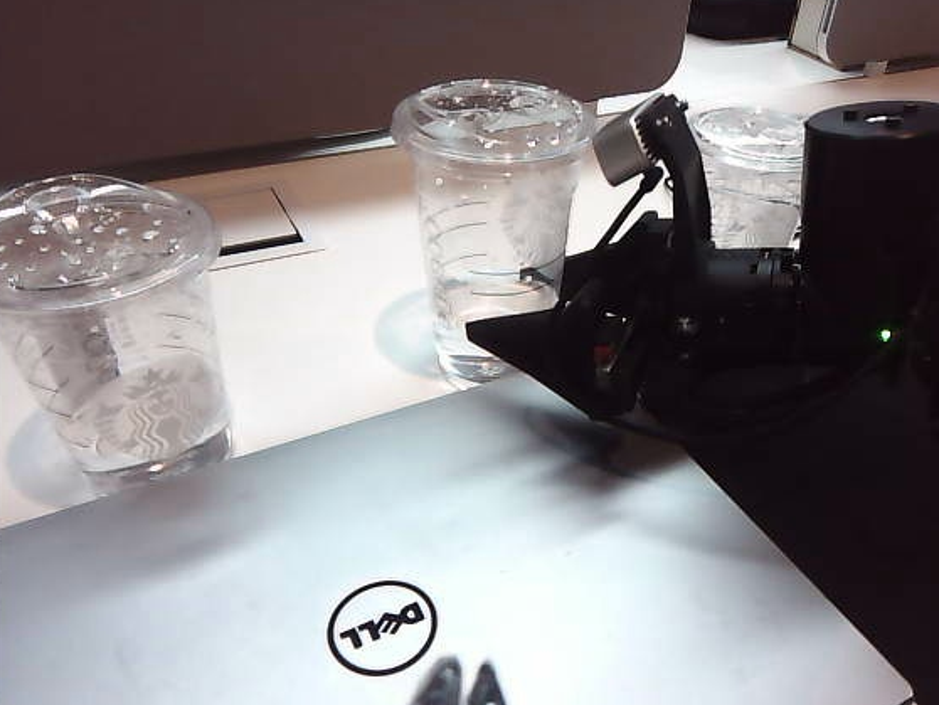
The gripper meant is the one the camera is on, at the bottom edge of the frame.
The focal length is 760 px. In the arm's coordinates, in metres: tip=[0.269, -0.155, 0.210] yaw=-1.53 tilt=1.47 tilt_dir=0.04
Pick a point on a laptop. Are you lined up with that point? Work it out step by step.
Laptop: at (493, 584)
Spot straight below the gripper: below the image
Gap right in the image ≈ -0.010 m
Gap up in the image ≈ 0.148 m
Image right, in the arm's axes = (cos(yaw), sin(yaw)) = (cos(-1.53), sin(-1.53)) = (0.041, -0.999)
Image up, in the arm's axes = (-sin(yaw), cos(yaw)) = (0.999, 0.041)
Move = gap right * image right + gap up * image up = -0.010 * (0.041, -0.999) + 0.148 * (0.999, 0.041) = (0.147, 0.016) m
Target = tip + move = (0.269, -0.155) + (0.147, 0.016) = (0.416, -0.139) m
Length of the move = sqrt(0.147^2 + 0.016^2) = 0.148 m
Lined up (within 0.02 m)? 0.148 >= 0.02, so no
